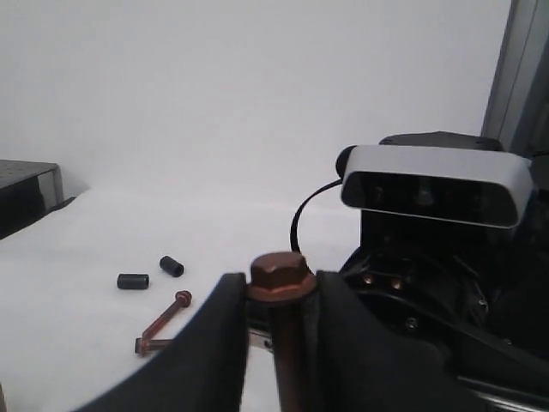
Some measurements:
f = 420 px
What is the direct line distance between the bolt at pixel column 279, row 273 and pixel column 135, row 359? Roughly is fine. Around 35 cm.
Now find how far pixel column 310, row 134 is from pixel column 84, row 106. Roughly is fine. Around 44 cm.
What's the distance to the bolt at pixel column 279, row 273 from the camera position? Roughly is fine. Around 11 cm.
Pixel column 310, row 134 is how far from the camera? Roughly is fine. Around 78 cm.
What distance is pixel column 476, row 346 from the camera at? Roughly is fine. Around 17 cm.
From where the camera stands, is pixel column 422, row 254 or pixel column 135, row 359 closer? Pixel column 422, row 254.
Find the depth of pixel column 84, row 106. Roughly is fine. Around 82 cm.
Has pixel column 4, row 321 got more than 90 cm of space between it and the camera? No.
